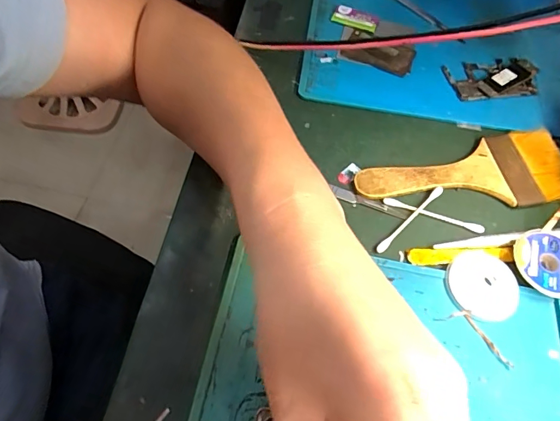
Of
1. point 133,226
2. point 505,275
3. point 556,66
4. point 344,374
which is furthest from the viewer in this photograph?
point 133,226

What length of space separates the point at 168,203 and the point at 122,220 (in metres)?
0.13

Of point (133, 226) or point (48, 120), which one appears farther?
point (48, 120)

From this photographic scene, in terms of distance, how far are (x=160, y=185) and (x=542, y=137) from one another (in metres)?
1.01

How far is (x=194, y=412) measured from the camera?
22.1 centimetres

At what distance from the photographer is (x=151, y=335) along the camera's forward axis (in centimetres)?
23.9

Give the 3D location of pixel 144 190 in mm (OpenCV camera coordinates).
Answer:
(-382, -57, 1164)

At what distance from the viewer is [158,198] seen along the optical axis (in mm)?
1155

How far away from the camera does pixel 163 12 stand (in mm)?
288

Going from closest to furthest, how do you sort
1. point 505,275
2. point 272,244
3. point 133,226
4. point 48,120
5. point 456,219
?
point 272,244 < point 505,275 < point 456,219 < point 133,226 < point 48,120

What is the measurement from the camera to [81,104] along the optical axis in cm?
124.7

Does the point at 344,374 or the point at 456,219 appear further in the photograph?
the point at 456,219

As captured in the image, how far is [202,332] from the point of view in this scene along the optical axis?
244 mm

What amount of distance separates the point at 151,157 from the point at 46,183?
286mm

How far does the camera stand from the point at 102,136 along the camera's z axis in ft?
4.11

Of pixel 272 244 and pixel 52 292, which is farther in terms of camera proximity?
pixel 52 292

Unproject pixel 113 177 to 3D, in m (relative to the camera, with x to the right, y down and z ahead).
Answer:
(-0.475, -0.094, 1.178)

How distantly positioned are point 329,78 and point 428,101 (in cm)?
8.5

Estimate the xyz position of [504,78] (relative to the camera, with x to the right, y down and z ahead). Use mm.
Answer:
(194, -114, 359)

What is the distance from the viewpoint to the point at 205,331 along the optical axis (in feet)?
0.80

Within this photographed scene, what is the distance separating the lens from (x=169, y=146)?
4.132ft

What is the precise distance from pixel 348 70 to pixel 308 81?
40 mm

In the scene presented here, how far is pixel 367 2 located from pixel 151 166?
3.048ft
